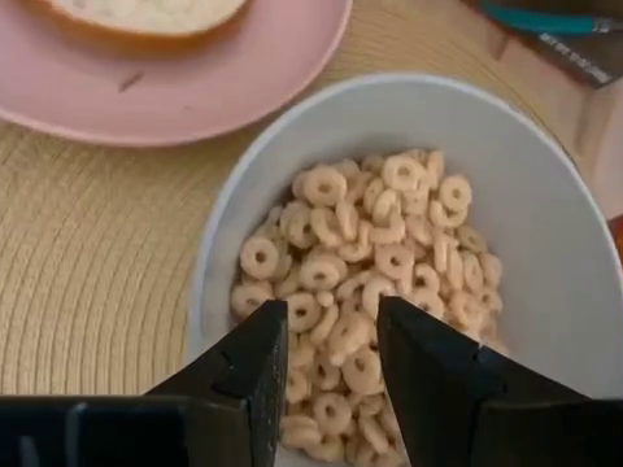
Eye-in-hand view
Q: Check whether the distance from the camera to the spot at pixel column 97, row 22 is below 9.9 cm.
a: Yes
b: No
A: b
Q: From this vantage point, how far off is the spot at pixel column 486, row 83?
a: 24.8 cm
b: 16.9 cm
c: 11.5 cm
A: a
Q: Say the depth of the spot at pixel column 295, row 227.
a: 9.7 cm
b: 6.2 cm
c: 24.4 cm
d: 15.4 cm
A: d
Q: Next, the distance between the spot at pixel column 295, row 227 and the spot at pixel column 113, row 380.
a: 6.0 cm
b: 8.8 cm
c: 13.0 cm
A: b
Q: Between the spot at pixel column 113, row 380 and the spot at pixel column 282, row 42, which is further from where the shot was taken?
a: the spot at pixel column 282, row 42
b: the spot at pixel column 113, row 380
A: a
Q: the depth at the spot at pixel column 434, row 219?
a: 17.0 cm
b: 9.0 cm
A: a
Q: Now find how far the spot at pixel column 282, row 42 is from the spot at pixel column 486, row 83.
a: 13.3 cm
b: 6.5 cm
A: a
